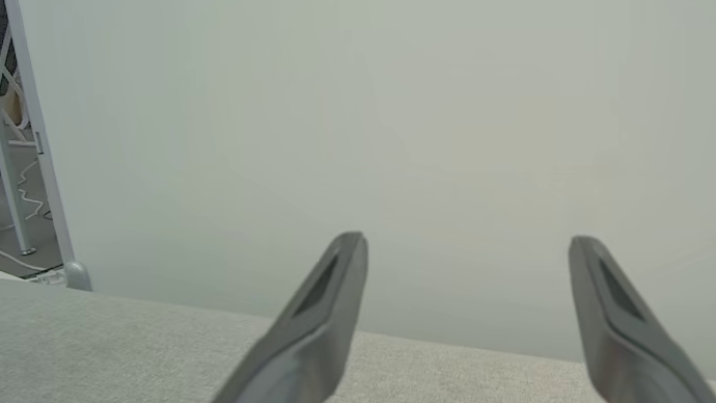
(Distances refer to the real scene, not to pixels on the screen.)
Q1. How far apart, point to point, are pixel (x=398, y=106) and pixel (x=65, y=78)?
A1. About 0.493 metres

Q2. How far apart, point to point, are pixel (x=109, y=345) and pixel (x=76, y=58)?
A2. About 0.471 metres

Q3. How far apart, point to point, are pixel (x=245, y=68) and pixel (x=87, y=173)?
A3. About 0.336 metres

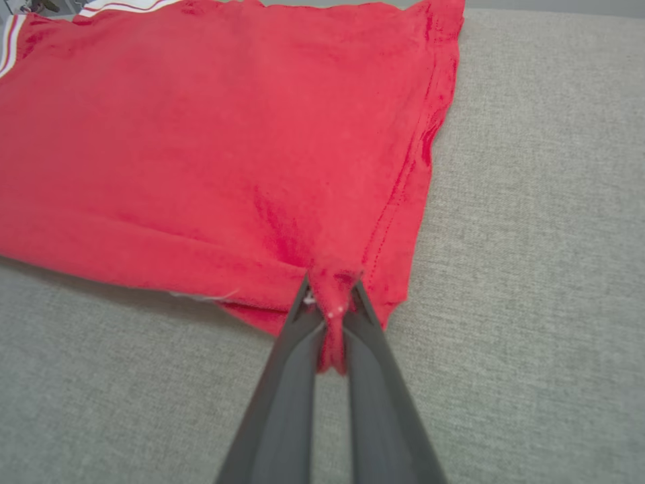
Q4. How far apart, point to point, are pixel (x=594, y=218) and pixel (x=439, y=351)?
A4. About 0.099 metres

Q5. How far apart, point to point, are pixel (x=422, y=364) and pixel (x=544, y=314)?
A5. About 0.054 metres

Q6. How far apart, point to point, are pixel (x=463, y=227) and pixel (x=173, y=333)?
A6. About 0.142 metres

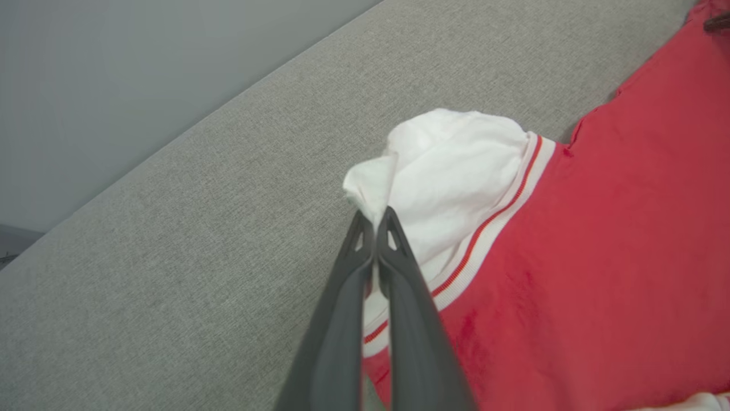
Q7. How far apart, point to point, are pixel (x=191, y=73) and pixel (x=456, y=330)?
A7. About 0.442 metres

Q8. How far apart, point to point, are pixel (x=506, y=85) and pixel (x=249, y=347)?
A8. About 0.242 metres

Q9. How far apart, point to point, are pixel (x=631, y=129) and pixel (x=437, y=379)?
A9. About 0.223 metres

